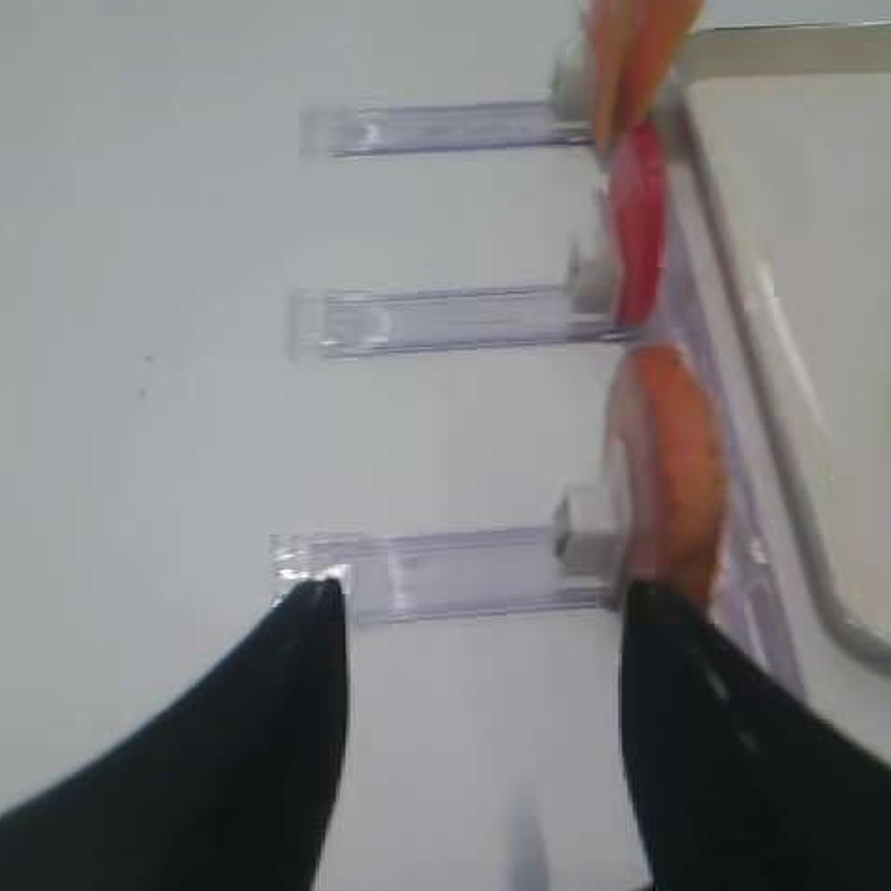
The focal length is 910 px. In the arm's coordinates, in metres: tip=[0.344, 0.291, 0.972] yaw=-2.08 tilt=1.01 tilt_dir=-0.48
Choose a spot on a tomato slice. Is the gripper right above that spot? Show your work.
Tomato slice: pixel (637, 253)
Spot straight below the gripper: (510, 878)
Error right in the picture ≈ 0.058 m
Error up in the picture ≈ 0.209 m
Picture right, in the arm's axes = (cos(yaw), sin(yaw)) = (cos(-2.08), sin(-2.08)) = (-0.487, -0.873)
Picture up, in the arm's axes = (-sin(yaw), cos(yaw)) = (0.873, -0.487)
Move = error right × picture right + error up × picture up = 0.058 × (-0.487, -0.873) + 0.209 × (0.873, -0.487) = (0.154, -0.152) m
New position = tip + move = (0.344, 0.291) + (0.154, -0.152) = (0.498, 0.139) m
Length of the move = √(0.154² + (-0.152)²) = 0.216 m
Lined up (within 0.02 m)? 0.216 ≥ 0.02, so no
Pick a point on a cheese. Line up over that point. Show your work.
Cheese: pixel (633, 47)
Spot straight below the gripper: (510, 878)
Error right in the picture ≈ 0.071 m
Error up in the picture ≈ 0.342 m
Picture right, in the arm's axes = (cos(yaw), sin(yaw)) = (cos(-2.08), sin(-2.08)) = (-0.487, -0.873)
Picture up, in the arm's axes = (-sin(yaw), cos(yaw)) = (0.873, -0.487)
Move = error right × picture right + error up × picture up = 0.071 × (-0.487, -0.873) + 0.342 × (0.873, -0.487) = (0.264, -0.229) m
New position = tip + move = (0.344, 0.291) + (0.264, -0.229) = (0.608, 0.062) m
Length of the move = √(0.264² + (-0.229)²) = 0.349 m
Lined up to begin with (within 0.02 m)? 0.349 ≥ 0.02, so no
